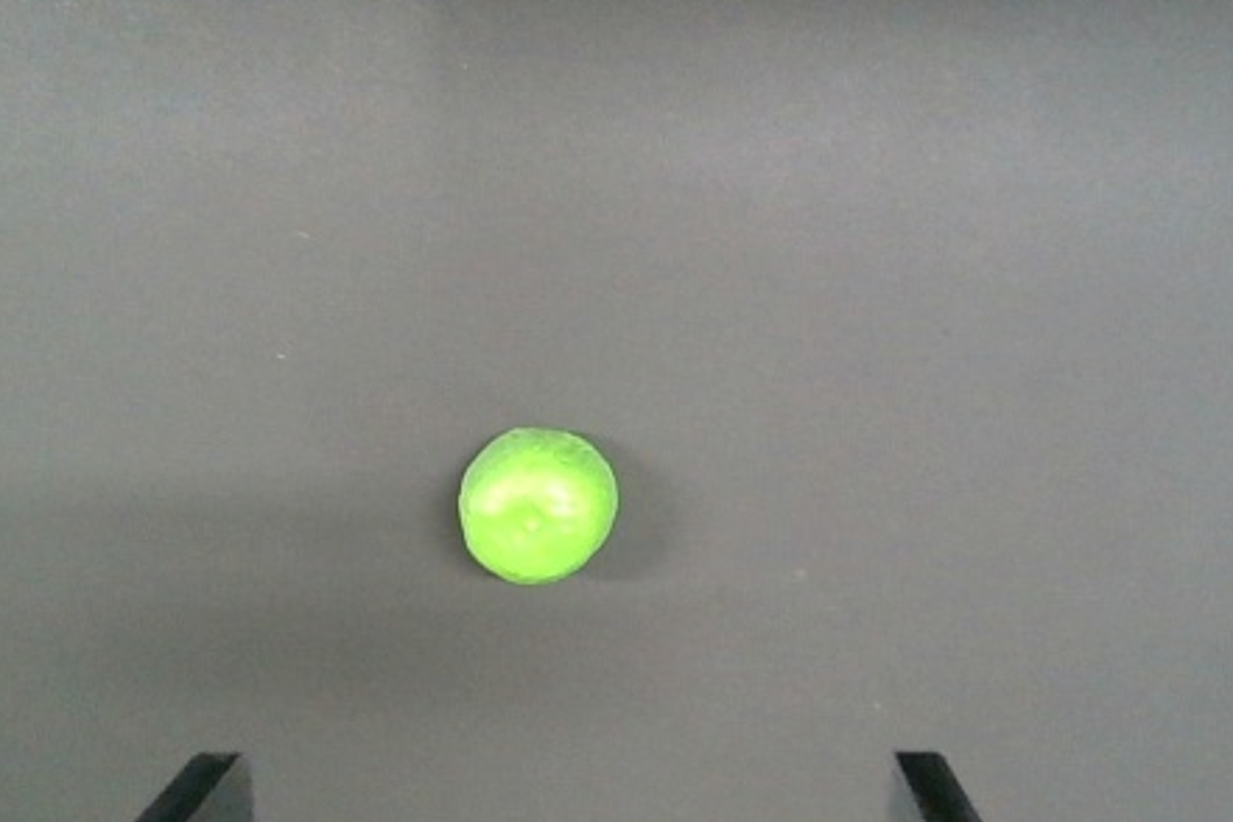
For a 3 cm opening, is the apple @ (535,504) narrow enough?
(A) No
(B) Yes
-> (A) No
